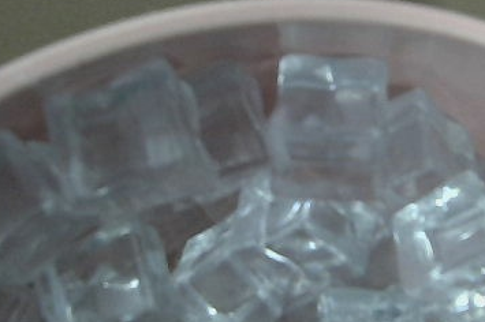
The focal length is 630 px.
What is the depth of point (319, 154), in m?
0.13
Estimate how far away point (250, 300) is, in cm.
14.4
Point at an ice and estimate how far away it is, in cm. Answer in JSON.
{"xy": [324, 124], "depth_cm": 12.4}
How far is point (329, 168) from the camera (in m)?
0.13
